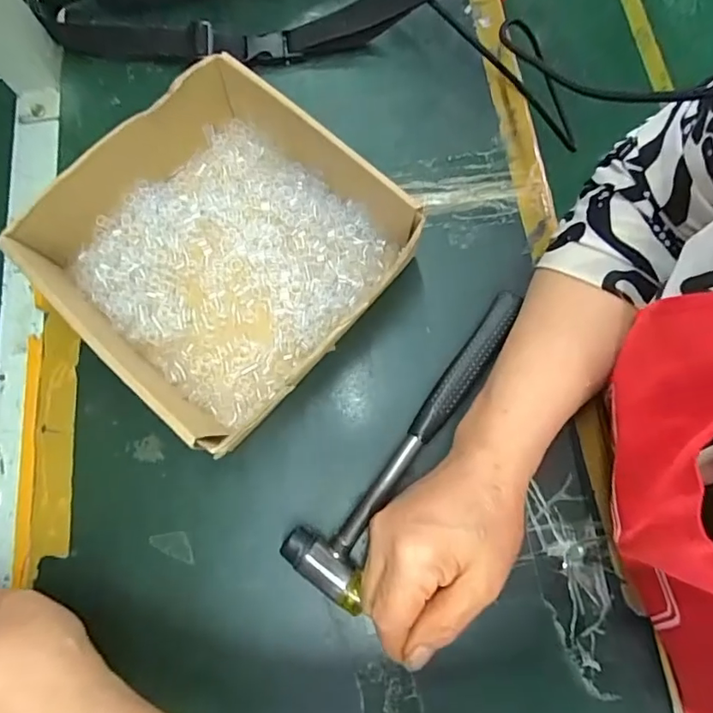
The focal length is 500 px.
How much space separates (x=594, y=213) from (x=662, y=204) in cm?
3.8

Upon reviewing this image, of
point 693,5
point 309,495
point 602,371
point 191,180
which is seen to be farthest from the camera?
point 693,5

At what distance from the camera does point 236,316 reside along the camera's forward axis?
0.37m

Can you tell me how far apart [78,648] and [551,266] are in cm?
35.6

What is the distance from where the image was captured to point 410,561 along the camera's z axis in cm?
26.6

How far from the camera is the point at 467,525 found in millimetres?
276

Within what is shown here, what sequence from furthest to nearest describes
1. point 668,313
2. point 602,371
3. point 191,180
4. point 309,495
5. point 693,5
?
point 693,5
point 191,180
point 309,495
point 602,371
point 668,313

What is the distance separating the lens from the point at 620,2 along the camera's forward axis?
1239mm

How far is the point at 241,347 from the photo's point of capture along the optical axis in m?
0.37

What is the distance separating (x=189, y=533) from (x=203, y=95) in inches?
12.54

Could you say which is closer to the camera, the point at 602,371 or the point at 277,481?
the point at 602,371

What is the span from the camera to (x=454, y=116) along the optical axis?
0.42 m

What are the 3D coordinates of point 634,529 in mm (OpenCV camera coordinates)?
(147, 91, 273)

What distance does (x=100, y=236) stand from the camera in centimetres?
37.4

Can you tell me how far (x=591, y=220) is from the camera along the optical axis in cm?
31.8

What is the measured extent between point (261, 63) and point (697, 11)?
137.5cm

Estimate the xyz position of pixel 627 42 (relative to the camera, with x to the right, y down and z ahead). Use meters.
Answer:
(0.726, -0.845, 1.316)

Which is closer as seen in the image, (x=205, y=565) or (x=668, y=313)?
(x=668, y=313)

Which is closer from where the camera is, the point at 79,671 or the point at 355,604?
the point at 79,671

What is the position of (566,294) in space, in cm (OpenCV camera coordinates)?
(13.4, -4.0, 32.0)

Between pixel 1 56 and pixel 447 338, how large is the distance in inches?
16.10

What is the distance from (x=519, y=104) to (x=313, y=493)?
1.152ft

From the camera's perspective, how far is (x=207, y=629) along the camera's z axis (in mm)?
330
